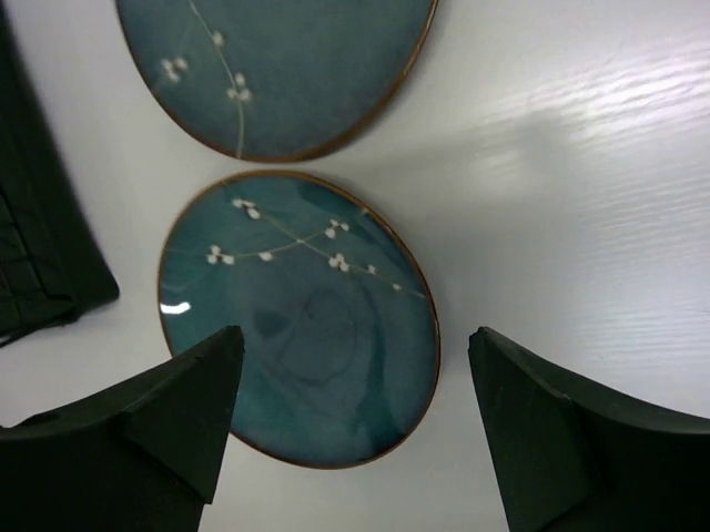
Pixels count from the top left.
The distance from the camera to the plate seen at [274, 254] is 30.1 cm.
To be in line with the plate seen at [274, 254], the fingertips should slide 5.7 cm left.
